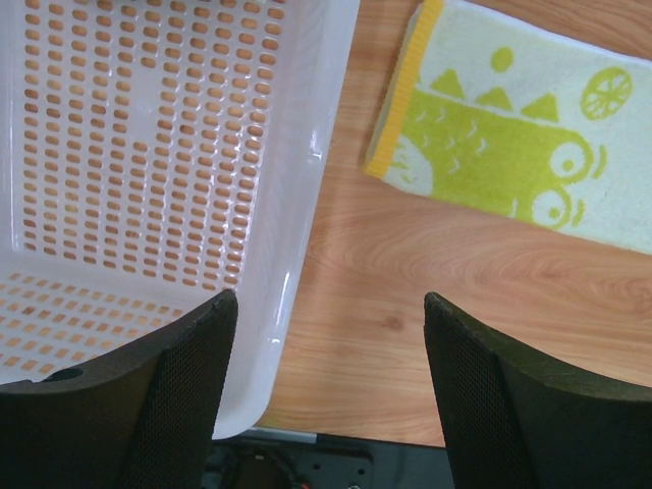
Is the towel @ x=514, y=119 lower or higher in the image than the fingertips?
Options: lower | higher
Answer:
higher
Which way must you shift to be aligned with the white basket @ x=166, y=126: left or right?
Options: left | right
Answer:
left
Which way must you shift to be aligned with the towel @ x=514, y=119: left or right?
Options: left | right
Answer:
right
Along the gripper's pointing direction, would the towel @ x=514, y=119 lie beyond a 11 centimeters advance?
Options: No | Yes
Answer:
Yes
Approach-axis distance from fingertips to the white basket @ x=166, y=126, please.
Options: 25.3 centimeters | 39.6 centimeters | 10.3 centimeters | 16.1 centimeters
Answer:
16.1 centimeters
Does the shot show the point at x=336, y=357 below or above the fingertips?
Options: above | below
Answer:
below
